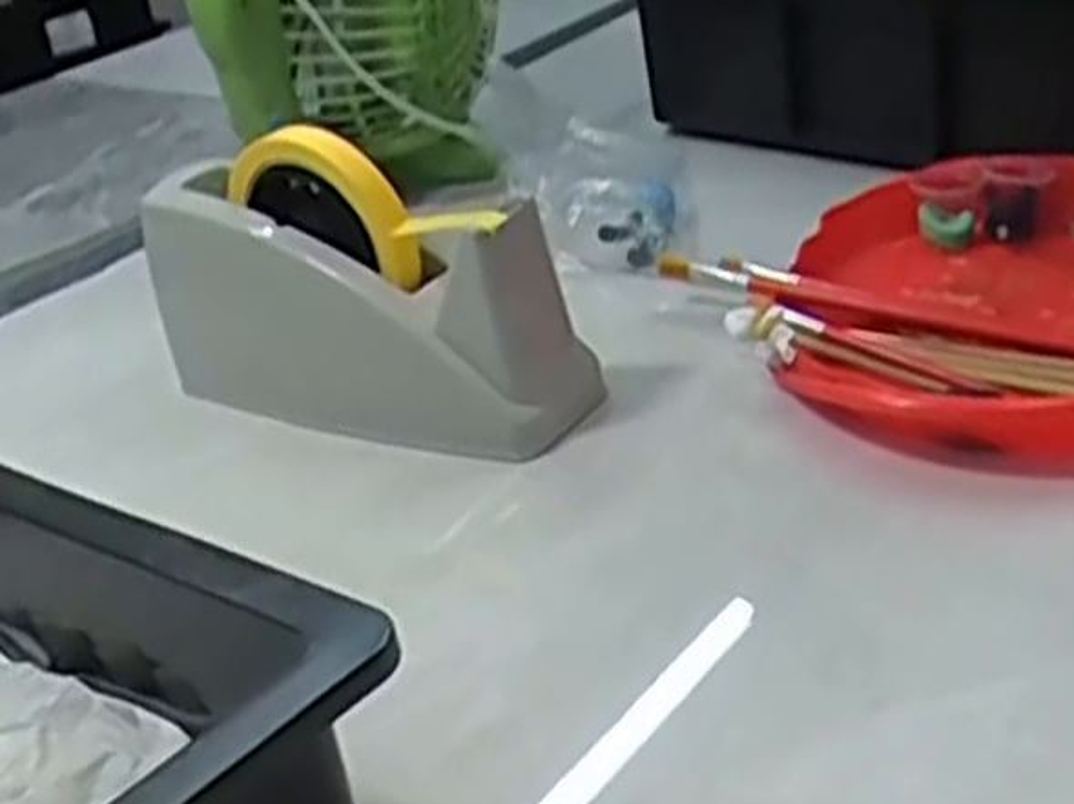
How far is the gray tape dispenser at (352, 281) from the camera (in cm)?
63.2
